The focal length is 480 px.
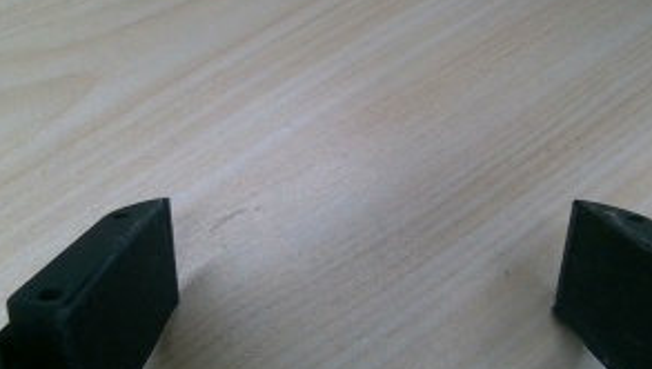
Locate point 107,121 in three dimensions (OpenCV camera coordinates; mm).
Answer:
(-57, -16, 126)

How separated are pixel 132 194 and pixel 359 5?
0.09 metres

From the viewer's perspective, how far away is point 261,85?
13.2 cm

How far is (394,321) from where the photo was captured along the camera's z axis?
100 mm

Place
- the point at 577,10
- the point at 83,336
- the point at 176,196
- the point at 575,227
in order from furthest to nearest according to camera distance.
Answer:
the point at 577,10, the point at 176,196, the point at 575,227, the point at 83,336

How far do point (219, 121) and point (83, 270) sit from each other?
0.222ft

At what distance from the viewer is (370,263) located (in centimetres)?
10.6

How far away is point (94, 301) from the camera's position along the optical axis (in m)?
0.06

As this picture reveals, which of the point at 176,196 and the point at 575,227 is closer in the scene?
the point at 575,227

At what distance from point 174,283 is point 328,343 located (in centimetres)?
3.5

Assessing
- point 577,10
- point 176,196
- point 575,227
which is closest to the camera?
point 575,227

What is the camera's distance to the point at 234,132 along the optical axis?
0.12 metres

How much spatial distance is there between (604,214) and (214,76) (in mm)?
100

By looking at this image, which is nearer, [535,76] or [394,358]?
[394,358]

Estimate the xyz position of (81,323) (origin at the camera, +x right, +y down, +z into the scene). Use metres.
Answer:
(-0.031, 0.018, 0.060)

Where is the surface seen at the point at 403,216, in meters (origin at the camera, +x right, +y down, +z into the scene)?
(0.018, 0.008, 0.112)

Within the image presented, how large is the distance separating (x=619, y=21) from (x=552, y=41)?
0.91 inches

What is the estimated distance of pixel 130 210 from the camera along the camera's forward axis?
0.271 feet

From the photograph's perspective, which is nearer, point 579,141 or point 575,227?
point 575,227

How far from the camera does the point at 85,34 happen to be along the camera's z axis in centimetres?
14.2

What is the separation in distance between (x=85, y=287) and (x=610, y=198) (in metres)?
0.11

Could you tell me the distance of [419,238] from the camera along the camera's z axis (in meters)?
0.11

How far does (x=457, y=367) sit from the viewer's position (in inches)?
3.75
